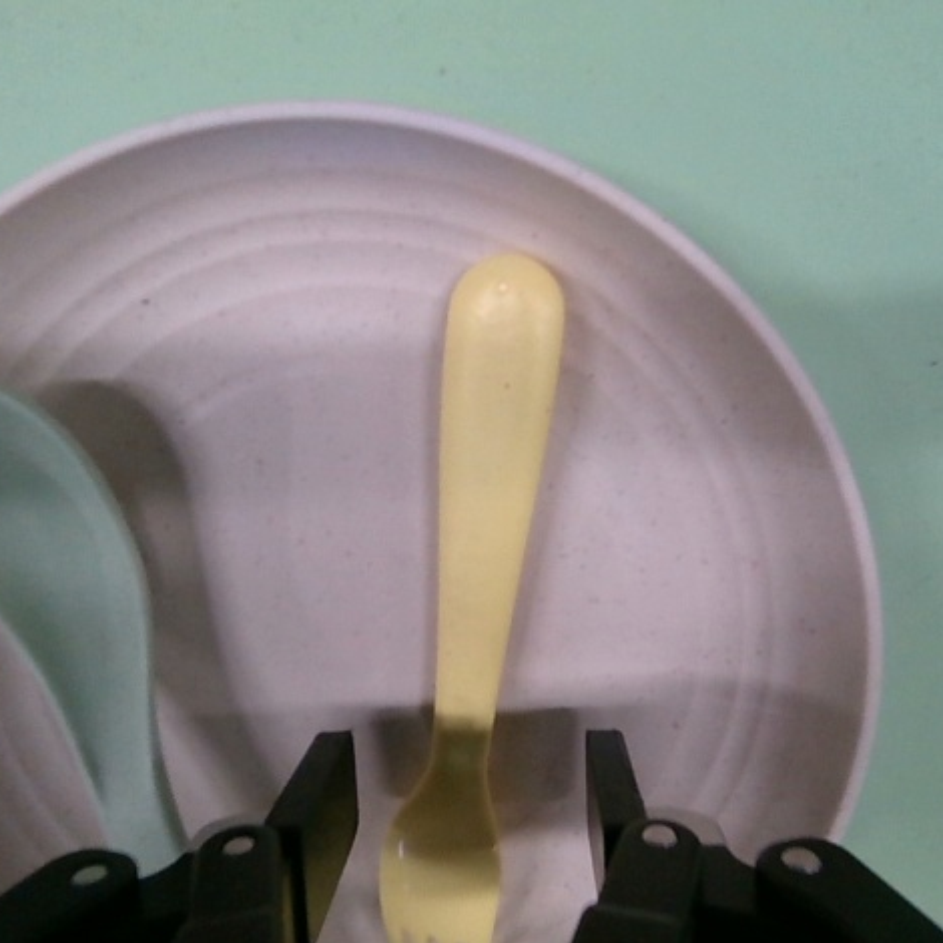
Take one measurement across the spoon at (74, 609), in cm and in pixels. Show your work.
True span ≈ 2.8 cm
Endpoints: (18, 643), (142, 569)
Span in the image = sqrt((142 - 18)^2 + (643 - 569)^2) = 144 px
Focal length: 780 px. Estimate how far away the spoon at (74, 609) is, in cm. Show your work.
Depth = focal length * true span / span in the image = 780 * 2.8 / 144 = 15.2 cm
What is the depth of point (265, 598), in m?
0.158
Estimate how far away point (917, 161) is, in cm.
14.7
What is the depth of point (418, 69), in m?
0.145
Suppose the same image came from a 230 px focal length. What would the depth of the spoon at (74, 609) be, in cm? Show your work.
Depth = focal length * true span / span in the image = 230 * 2.8 / 144 = 4.5 cm
